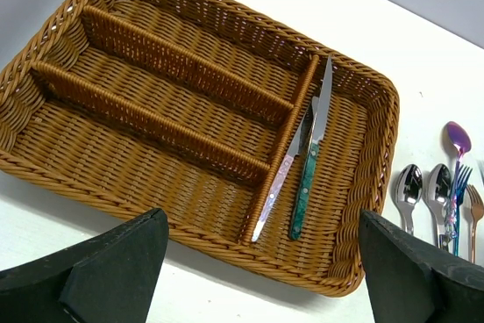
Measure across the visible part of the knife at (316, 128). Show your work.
Actual size ~ 23.0 cm
Opposite edges: (297, 239), (329, 56)
Apparent size = sqrt((329 - 297)**2 + (239 - 56)**2) = 186 px
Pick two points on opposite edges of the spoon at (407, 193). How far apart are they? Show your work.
Actual size ~ 7.6 cm
Opposite edges: (402, 220), (413, 164)
Apparent size = sqrt((413 - 402)**2 + (220 - 164)**2) = 57 px
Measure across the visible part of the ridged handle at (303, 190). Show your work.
Actual size ~ 11.6 cm
Opposite edges: (293, 239), (314, 143)
Apparent size = sqrt((314 - 293)**2 + (239 - 143)**2) = 98 px
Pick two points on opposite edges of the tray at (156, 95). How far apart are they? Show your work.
Actual size ~ 40.0 cm
Opposite edges: (26, 45), (385, 191)
Apparent size = sqrt((385 - 26)**2 + (191 - 45)**2) = 388 px
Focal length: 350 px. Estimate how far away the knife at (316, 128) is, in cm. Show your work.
Distance from the camera = focal length * actual size / apparent size = 350 * 23.0 / 186 = 43.3 cm
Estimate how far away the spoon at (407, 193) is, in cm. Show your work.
Distance from the camera = focal length * actual size / apparent size = 350 * 7.6 / 57 = 46.7 cm
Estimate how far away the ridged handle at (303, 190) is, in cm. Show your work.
Distance from the camera = focal length * actual size / apparent size = 350 * 11.6 / 98 = 41.4 cm
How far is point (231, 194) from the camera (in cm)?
39.5
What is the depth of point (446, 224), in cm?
47.3
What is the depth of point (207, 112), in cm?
41.9
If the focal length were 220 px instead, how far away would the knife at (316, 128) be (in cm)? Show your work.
Distance from the camera = focal length * actual size / apparent size = 220 * 23.0 / 186 = 27.2 cm
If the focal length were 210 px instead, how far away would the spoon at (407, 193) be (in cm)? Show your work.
Distance from the camera = focal length * actual size / apparent size = 210 * 7.6 / 57 = 28.0 cm
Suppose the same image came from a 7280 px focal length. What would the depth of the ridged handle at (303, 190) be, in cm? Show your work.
Distance from the camera = focal length * actual size / apparent size = 7280 * 11.6 / 98 = 861.7 cm
